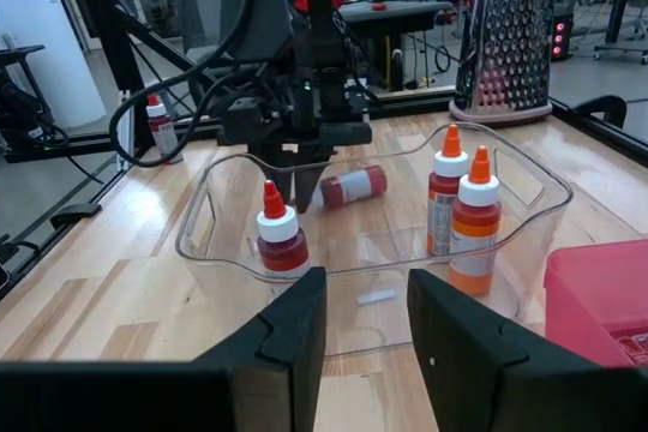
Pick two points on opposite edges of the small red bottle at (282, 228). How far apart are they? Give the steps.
Actual size ≈ 2.7 cm
Endpoints: (259, 236), (298, 224)
Size in pixels = sqrt((298 - 259)^2 + (236 - 224)^2) = 41 px
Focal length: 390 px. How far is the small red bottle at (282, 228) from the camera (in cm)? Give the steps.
Distance = focal length * actual size / size in pixels = 390 * 2.7 / 41 = 25.7 cm
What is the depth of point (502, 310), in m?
0.302
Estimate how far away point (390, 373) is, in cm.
26.7
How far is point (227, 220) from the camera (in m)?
0.475
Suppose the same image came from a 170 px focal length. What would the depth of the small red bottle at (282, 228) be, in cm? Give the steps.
Distance = focal length * actual size / size in pixels = 170 * 2.7 / 41 = 11.2 cm
